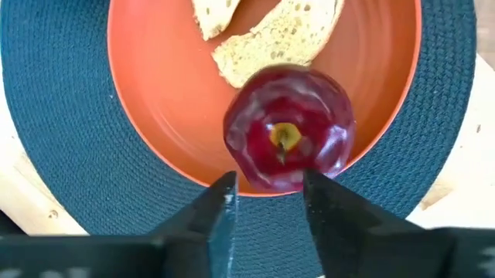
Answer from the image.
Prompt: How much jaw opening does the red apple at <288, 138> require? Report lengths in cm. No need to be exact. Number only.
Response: 6

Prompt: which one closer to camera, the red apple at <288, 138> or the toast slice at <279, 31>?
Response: red apple

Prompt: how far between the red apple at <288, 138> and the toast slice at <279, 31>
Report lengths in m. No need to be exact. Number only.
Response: 0.08

